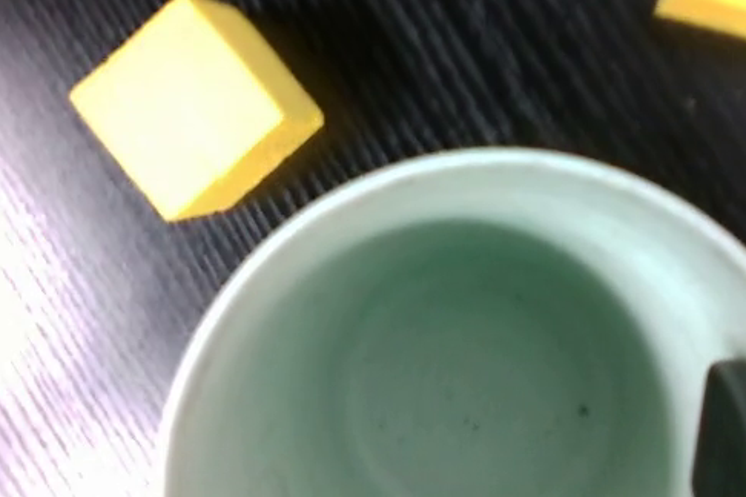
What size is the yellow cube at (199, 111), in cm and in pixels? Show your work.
Physical size ~ 4.7 cm
Edge pixels: (134, 35), (259, 181)
Size in the image = sqrt((259 - 134)**2 + (181 - 35)**2) = 192 px
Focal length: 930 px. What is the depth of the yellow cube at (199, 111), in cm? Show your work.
Depth = focal length * physical size / size in the image = 930 * 4.7 / 192 = 22.8 cm
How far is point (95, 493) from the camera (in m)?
0.25
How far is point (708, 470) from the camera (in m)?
0.11
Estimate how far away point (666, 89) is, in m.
0.23
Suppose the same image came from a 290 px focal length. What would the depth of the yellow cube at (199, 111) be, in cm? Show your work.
Depth = focal length * physical size / size in the image = 290 * 4.7 / 192 = 7.1 cm
